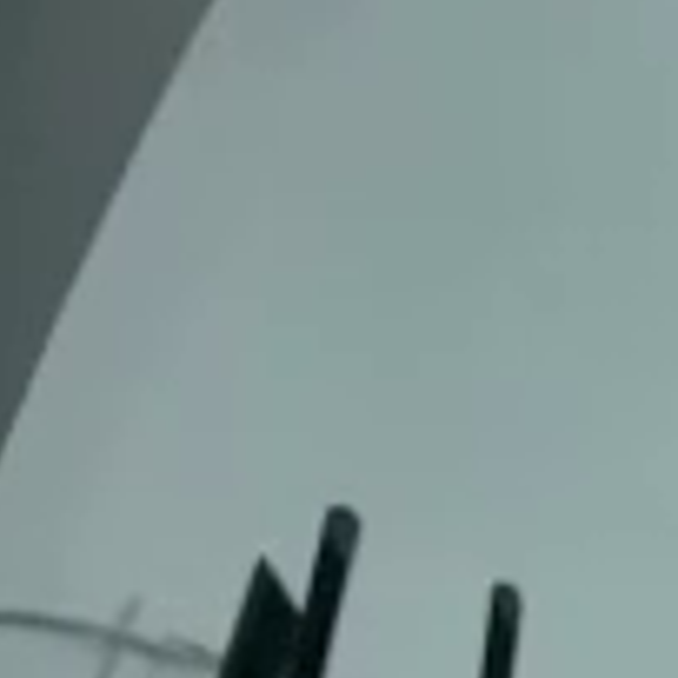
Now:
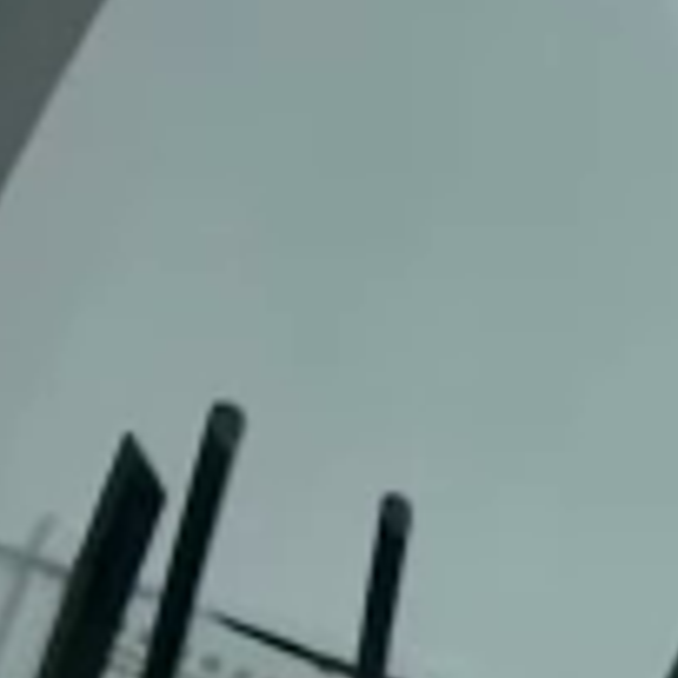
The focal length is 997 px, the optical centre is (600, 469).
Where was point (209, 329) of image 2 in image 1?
[296, 406]
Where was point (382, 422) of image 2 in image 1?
[467, 489]
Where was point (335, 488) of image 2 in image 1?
[437, 569]
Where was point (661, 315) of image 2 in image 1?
out of view
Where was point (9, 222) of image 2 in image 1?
[85, 306]
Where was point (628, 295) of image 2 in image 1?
out of view
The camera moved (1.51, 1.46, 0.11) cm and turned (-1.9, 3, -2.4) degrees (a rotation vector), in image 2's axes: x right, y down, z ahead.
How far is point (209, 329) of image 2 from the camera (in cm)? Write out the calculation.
Match in image 1: (296, 406)
Lens distortion: too large to triangulate
Depth ≈ 49.7 cm
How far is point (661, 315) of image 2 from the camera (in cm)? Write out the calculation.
Match in image 1: out of view, so can't triangulate
Depth ≈ 60.1 cm
